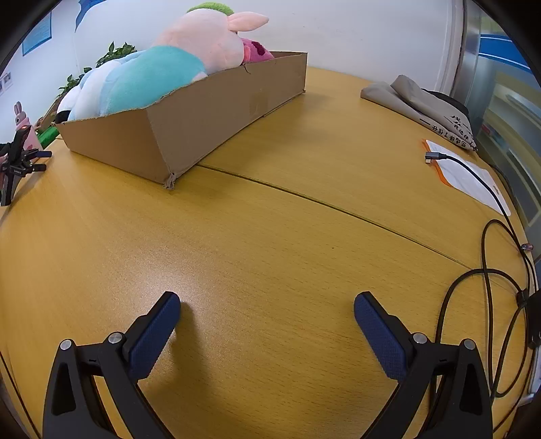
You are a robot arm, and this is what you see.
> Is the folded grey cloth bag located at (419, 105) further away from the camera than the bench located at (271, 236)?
yes
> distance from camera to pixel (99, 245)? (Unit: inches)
5 in
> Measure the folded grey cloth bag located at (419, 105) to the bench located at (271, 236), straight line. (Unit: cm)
48 cm
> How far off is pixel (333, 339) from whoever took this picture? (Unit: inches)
4 in
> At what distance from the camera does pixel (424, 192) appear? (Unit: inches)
7 in
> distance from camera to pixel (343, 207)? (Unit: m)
0.16 m
